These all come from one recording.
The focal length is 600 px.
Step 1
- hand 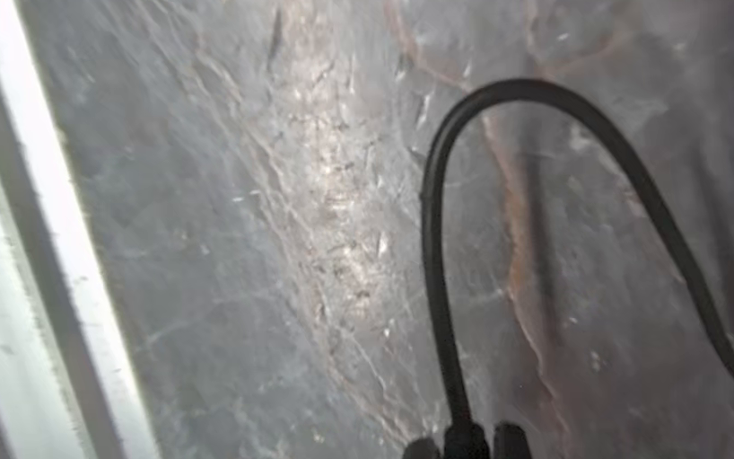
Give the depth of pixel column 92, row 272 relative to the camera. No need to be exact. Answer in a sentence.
The range from the camera to pixel column 92, row 272 is 14 cm.
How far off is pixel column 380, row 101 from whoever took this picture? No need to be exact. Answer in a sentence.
From the viewpoint of this photo, pixel column 380, row 101 is 11 cm away.
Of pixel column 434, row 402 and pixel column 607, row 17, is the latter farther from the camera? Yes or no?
No.
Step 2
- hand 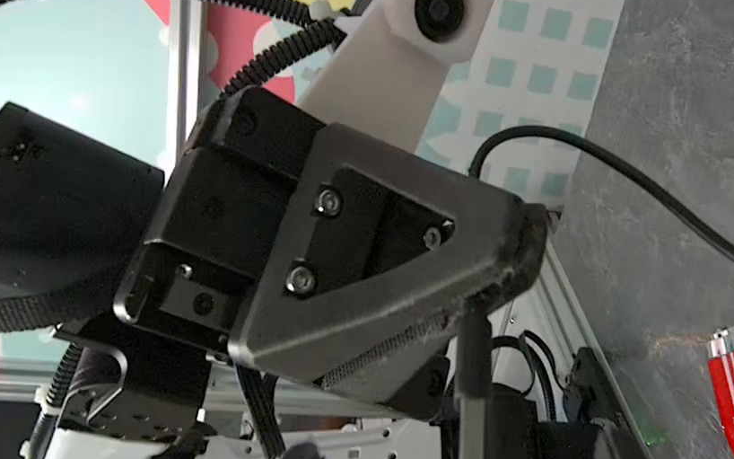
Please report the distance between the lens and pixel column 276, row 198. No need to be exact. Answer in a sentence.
The camera sees pixel column 276, row 198 at a depth of 19 cm.
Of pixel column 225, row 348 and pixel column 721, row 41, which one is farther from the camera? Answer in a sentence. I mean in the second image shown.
Measured from the camera, the farther of pixel column 721, row 41 and pixel column 225, row 348 is pixel column 721, row 41.
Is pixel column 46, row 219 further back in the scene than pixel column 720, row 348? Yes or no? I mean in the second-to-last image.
Yes.
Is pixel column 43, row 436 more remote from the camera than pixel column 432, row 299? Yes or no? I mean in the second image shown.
Yes.
